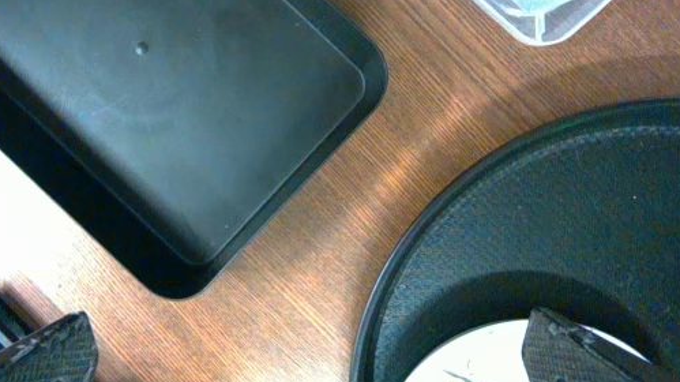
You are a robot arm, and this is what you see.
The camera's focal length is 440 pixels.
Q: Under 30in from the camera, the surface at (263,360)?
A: Yes.
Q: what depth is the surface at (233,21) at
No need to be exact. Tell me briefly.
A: Approximately 11in.
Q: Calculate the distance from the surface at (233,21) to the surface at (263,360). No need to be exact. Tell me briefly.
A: 9in or so.
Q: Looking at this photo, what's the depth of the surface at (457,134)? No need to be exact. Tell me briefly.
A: Somewhere near 11in.
